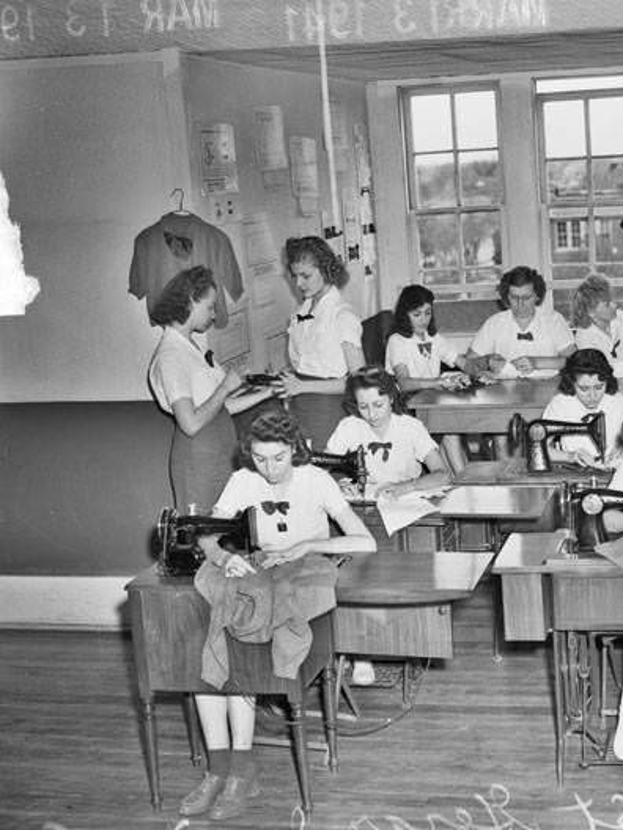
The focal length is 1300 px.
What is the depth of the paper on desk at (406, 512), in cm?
407.4
